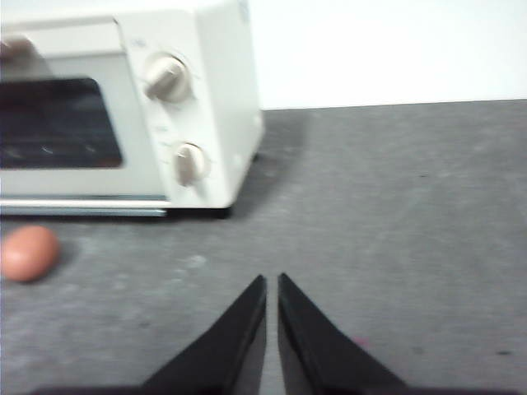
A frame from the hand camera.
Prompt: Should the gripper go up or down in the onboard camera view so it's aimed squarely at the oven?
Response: Up

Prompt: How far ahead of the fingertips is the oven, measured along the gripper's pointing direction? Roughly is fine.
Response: Approx. 23 centimeters

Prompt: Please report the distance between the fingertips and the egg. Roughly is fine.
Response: Approx. 29 centimeters

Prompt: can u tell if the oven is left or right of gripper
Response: Left

